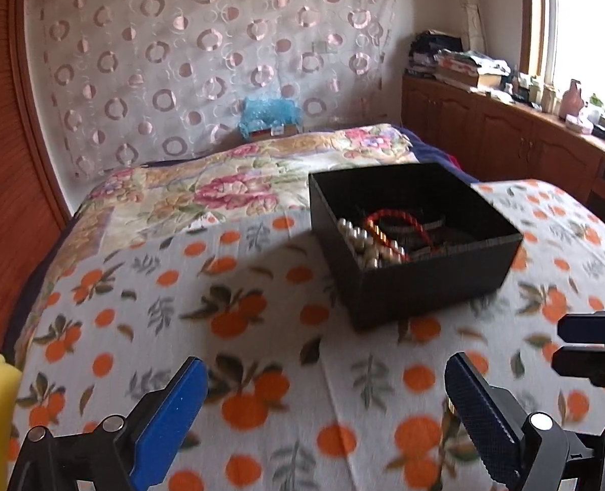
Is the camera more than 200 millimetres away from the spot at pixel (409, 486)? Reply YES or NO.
NO.

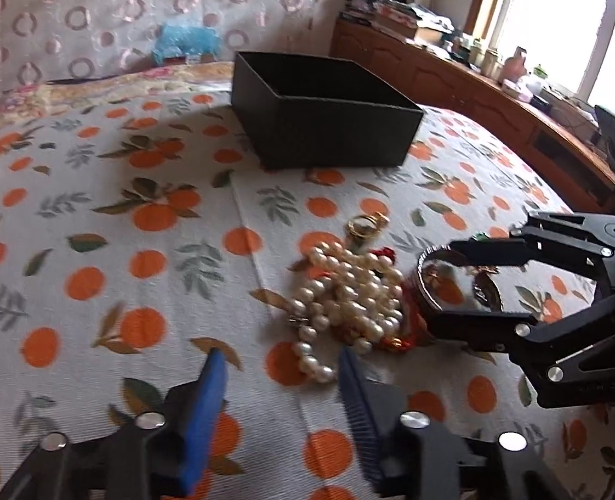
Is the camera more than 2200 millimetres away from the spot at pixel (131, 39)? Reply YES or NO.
NO.

